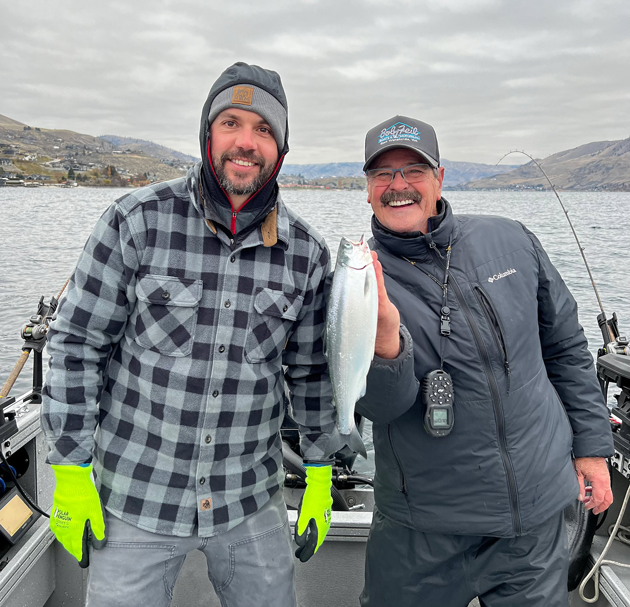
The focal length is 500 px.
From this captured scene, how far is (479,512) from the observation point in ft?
7.60

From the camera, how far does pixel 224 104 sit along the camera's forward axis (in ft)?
7.59

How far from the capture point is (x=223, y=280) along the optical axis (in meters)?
2.30

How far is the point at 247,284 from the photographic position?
2328 millimetres

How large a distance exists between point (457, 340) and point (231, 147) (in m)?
1.38

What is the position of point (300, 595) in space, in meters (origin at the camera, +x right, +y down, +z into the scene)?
(-0.10, 2.04, 3.48)

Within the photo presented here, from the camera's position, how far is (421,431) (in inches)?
94.7

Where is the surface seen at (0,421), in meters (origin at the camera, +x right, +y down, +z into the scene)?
(-1.80, 0.68, 2.86)

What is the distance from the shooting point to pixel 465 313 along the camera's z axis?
7.84ft

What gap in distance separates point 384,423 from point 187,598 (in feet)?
6.96

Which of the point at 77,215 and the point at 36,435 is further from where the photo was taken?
the point at 77,215

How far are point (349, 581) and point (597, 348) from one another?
405 inches

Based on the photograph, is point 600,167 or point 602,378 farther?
point 600,167

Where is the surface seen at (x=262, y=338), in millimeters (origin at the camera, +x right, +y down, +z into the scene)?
(-246, 164, 2342)

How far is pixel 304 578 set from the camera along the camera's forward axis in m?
3.46

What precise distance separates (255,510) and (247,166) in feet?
5.38

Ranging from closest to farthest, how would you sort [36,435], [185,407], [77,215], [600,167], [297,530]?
[185,407]
[297,530]
[36,435]
[77,215]
[600,167]

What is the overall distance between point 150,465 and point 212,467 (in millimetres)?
272

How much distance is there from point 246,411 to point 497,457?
1181 millimetres

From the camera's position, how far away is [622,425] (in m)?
3.02

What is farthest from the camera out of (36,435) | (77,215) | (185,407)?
(77,215)

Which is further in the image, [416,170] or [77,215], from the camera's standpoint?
[77,215]

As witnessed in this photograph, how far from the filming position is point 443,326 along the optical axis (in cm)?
236
